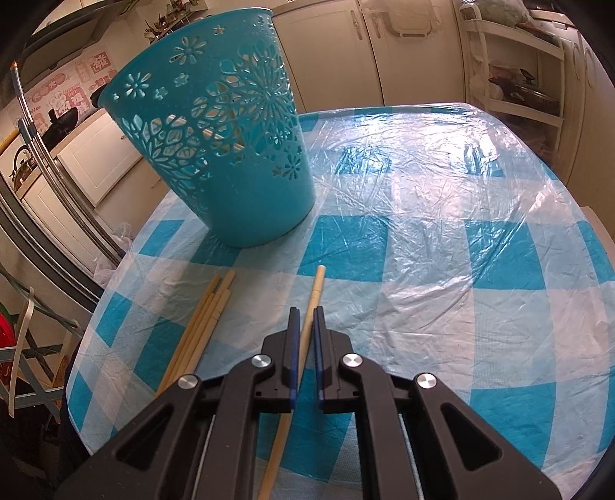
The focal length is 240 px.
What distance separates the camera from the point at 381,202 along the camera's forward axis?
6.81 inches

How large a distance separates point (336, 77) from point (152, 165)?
99.4cm

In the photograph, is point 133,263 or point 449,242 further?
point 133,263

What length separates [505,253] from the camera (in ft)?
0.367

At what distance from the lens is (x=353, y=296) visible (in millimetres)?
133

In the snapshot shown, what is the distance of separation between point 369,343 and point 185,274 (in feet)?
0.536

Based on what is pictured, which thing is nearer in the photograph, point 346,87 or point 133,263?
point 133,263

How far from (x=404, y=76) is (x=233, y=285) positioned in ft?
3.308

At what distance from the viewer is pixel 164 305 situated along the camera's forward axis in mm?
174

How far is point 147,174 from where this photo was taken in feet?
3.211

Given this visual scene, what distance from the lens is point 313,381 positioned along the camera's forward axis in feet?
0.355

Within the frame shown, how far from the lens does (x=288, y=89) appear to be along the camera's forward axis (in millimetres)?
127

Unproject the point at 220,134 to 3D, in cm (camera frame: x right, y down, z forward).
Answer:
(-4.7, -6.7, 11.0)

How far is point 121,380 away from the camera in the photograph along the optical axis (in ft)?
0.437

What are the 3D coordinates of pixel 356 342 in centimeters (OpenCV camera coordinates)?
(2.5, 4.4, 11.6)

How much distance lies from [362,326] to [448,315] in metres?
0.047

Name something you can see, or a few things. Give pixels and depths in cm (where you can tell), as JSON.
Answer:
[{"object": "metal rack", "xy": [34, 346]}, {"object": "white shelf rack", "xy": [515, 73]}, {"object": "teal cut-out basket", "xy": [218, 130], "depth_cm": 10.8}, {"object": "single pale chopstick", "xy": [313, 299], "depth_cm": 13.7}]

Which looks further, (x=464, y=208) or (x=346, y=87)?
(x=346, y=87)
